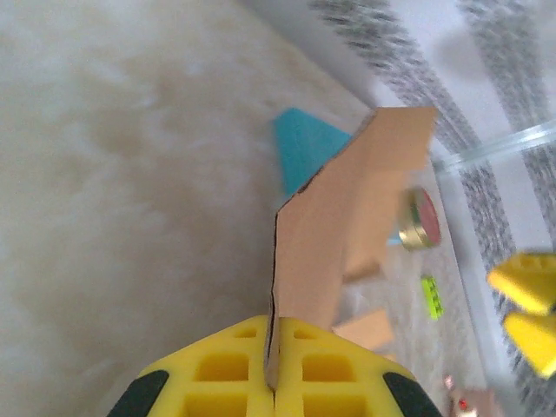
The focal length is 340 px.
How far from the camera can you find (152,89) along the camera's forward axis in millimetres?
242

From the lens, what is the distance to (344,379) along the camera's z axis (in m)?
0.070

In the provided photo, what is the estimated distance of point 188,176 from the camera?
0.807 ft

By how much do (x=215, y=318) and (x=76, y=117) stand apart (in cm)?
15.1

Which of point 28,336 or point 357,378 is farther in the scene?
point 28,336

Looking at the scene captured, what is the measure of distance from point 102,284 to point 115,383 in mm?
51

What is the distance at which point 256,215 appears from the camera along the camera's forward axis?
290 mm

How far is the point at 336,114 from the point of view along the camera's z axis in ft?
1.536

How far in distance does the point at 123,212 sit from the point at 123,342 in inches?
2.88

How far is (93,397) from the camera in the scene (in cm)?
16.5

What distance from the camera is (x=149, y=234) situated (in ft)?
0.692

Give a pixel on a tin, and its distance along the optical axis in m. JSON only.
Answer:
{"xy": [422, 218], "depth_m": 0.508}

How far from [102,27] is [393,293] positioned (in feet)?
1.404

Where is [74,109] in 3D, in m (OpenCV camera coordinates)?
(-0.114, -0.059, 0.195)

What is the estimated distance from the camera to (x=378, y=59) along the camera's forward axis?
1.664 feet

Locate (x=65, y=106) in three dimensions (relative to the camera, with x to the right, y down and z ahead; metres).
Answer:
(-0.117, -0.060, 0.192)

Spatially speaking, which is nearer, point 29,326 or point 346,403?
point 346,403

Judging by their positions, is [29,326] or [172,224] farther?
[172,224]
